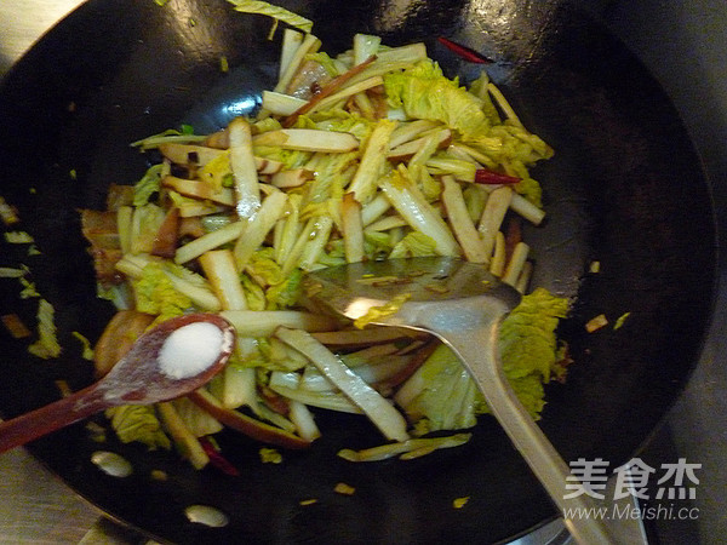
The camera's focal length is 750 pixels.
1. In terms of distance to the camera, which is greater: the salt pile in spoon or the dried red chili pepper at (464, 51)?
The dried red chili pepper
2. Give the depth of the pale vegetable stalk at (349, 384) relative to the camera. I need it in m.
0.335 meters
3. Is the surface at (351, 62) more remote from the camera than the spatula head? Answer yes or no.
Yes
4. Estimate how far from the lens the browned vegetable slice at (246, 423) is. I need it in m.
0.326 meters
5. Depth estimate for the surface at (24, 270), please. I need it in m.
0.322 meters
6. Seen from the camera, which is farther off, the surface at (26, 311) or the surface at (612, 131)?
The surface at (612, 131)
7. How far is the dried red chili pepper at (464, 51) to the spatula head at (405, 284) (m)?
0.151 meters
